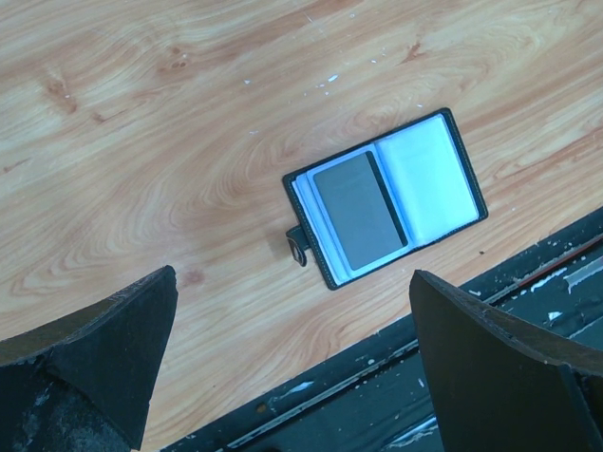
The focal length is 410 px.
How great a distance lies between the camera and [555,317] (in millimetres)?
390

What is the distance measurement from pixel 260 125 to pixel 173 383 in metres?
0.220

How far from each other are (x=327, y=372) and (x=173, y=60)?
0.939 feet

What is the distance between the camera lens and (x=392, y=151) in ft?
1.117

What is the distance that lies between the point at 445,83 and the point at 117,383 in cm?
34.8

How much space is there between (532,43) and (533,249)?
186 millimetres

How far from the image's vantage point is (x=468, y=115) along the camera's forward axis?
0.361m

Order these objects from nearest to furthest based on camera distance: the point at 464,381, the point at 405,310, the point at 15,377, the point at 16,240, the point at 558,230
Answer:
the point at 15,377
the point at 464,381
the point at 16,240
the point at 405,310
the point at 558,230

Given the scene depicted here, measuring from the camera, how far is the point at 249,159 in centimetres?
33.0

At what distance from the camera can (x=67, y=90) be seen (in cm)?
30.3

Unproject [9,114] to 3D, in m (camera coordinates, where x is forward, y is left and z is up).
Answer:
(0.297, 0.215, 0.082)

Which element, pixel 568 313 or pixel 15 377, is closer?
pixel 15 377

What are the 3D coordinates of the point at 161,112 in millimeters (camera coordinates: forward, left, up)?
(316, 108, 88)

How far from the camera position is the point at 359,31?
34.0 cm

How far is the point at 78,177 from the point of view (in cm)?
30.8

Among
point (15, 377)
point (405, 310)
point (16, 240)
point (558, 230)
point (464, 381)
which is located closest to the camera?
point (15, 377)

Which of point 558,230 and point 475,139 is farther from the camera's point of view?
point 558,230

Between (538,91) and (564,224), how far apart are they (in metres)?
0.125

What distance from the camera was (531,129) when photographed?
373 mm

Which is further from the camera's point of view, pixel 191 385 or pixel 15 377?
pixel 191 385

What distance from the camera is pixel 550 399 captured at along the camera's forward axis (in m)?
0.070

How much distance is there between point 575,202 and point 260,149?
0.979 feet

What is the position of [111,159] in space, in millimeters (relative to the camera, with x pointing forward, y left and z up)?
(312, 145, 51)
